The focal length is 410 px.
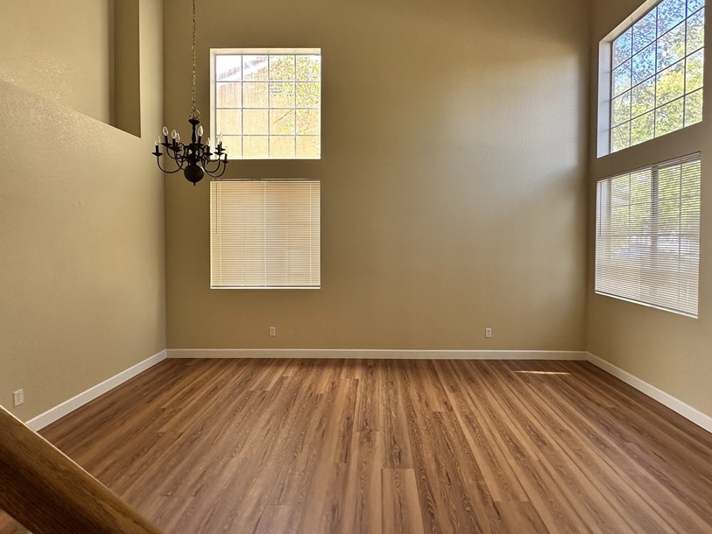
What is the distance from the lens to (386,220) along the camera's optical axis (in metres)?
4.96

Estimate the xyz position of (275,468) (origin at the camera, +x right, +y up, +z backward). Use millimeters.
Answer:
(-498, -1263, -2667)

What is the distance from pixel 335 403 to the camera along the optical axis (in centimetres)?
369

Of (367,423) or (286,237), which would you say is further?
(286,237)

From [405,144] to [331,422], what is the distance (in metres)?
3.25

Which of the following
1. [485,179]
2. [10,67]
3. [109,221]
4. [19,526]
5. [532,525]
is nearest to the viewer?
[19,526]

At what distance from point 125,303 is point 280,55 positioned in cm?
344

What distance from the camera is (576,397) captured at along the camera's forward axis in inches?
148

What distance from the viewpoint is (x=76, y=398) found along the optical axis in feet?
12.1

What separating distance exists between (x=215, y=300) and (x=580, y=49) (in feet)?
17.8

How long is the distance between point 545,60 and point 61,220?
5351 millimetres

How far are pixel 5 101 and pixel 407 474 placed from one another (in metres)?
3.74

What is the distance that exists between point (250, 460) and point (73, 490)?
250 centimetres

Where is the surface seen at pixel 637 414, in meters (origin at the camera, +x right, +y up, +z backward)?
(2.38, -1.24, -3.38)

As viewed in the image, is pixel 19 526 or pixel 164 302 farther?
pixel 164 302

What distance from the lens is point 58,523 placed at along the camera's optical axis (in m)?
0.50

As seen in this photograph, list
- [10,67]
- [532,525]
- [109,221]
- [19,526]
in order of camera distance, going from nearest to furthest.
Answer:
1. [19,526]
2. [532,525]
3. [10,67]
4. [109,221]

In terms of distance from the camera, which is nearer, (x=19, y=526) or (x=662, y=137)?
(x=19, y=526)

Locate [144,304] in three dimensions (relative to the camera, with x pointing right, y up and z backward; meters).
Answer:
(-2.36, -0.40, -4.72)

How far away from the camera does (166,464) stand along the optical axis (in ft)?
9.00

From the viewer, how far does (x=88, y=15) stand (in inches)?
158

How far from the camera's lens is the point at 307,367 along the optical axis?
4.77 m

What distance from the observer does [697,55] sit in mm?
3181
